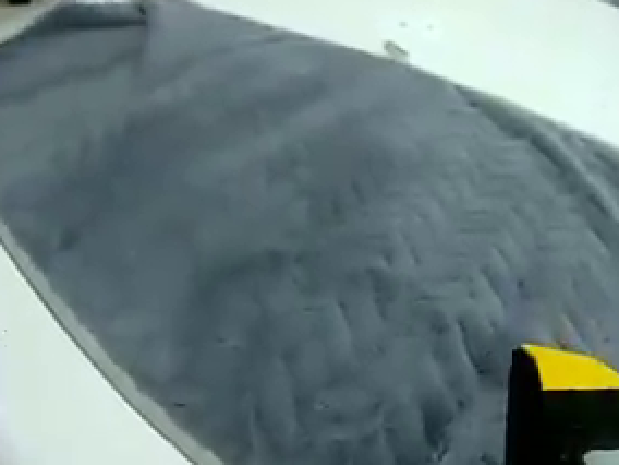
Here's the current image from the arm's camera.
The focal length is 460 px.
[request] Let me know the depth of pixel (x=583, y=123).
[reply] 13.1 inches
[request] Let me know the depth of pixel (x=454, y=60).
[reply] 16.2 inches
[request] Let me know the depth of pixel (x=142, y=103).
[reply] 12.0 inches
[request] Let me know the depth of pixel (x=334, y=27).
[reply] 18.1 inches
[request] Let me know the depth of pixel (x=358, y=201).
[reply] 9.6 inches
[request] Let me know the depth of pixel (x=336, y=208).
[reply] 9.4 inches
